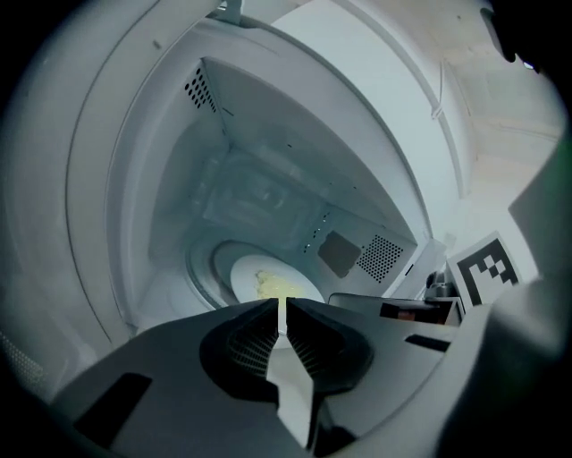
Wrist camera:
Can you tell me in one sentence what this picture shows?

A gripper reaches toward the open cavity of a microwave, where a white plate with some pale yellow food sits inside.

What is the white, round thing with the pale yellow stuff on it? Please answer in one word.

Plate

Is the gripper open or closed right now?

It looks closed

How far from the camera would you say point (x=338, y=237) is, in mm?

293

